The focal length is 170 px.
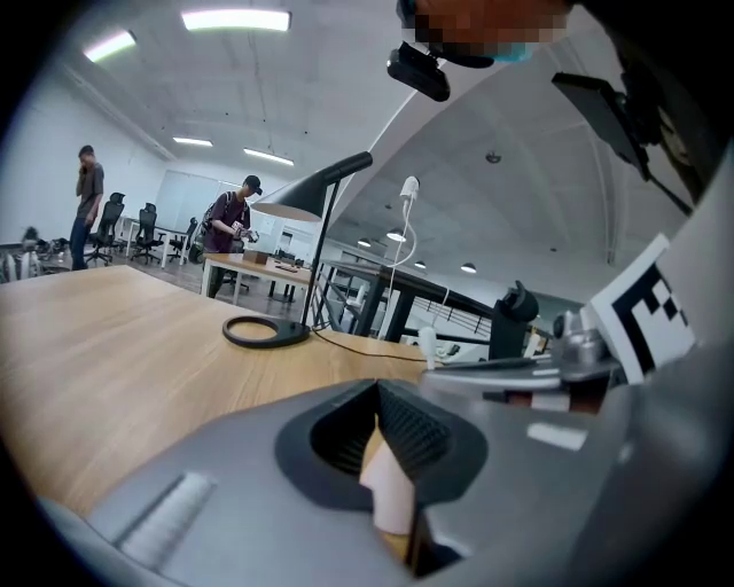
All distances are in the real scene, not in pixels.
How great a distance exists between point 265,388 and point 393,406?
23.3cm

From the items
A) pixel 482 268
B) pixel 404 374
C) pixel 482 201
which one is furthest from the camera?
pixel 482 268

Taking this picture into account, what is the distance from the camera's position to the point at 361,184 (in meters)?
2.135

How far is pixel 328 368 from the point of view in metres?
0.328

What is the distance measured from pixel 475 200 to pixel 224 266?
4.572 m

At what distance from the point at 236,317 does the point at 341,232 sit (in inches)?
258.00

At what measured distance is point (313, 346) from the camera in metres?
0.394

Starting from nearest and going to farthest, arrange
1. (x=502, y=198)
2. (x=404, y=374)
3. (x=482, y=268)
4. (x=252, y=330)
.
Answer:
(x=252, y=330), (x=404, y=374), (x=502, y=198), (x=482, y=268)

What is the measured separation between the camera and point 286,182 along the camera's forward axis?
12.933ft

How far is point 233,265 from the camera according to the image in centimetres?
116.2

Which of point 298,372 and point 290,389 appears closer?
point 290,389

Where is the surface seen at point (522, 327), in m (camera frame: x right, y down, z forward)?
(0.881, 0.197, 0.797)

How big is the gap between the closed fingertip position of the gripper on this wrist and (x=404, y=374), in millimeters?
334

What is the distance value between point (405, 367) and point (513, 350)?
74.3 cm

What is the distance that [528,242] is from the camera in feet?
12.401

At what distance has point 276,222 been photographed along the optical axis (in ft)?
13.184

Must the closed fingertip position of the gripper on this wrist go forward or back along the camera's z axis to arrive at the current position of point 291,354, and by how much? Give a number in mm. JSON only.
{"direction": "forward", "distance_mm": 219}

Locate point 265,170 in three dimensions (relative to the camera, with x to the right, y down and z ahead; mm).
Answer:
(-2764, -3273, 3604)

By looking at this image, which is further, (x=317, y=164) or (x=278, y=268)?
(x=317, y=164)

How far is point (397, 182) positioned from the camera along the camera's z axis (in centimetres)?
372.7

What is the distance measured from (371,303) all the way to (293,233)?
4718mm

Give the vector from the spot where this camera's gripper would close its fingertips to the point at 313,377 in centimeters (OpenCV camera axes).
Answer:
(-10.9, 9.9, 17.5)

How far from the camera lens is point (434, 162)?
2.695m

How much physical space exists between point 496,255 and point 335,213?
5.325 meters

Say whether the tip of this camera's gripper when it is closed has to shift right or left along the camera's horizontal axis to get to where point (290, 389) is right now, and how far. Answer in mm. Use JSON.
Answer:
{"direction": "left", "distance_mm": 132}

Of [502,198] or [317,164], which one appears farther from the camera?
[317,164]

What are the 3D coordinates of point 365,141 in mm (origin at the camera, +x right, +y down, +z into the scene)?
(-87, -2986, 2751)
